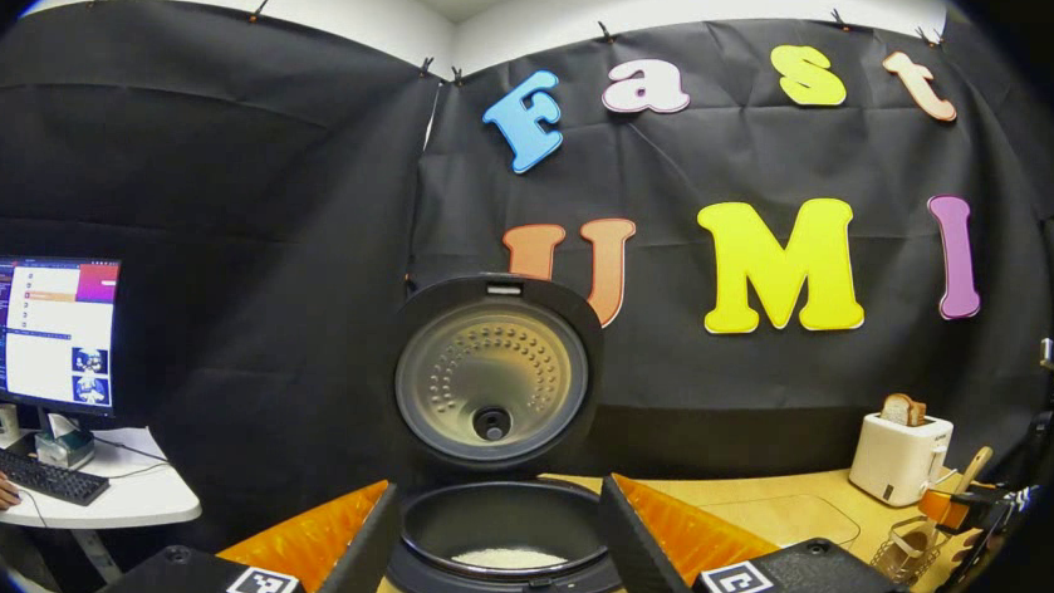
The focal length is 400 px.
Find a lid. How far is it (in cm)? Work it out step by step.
Location: (499, 331)
Endpoints: (392, 375), (596, 375)
Size in pixels = 596 - 392 = 204 px
Physical size: about 19.3 cm
Distance from the camera = focal length * physical size / size in pixels = 400 * 19.3 / 204 = 37.8 cm
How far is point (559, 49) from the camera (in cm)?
91.9
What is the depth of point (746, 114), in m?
0.638
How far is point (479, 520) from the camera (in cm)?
36.6
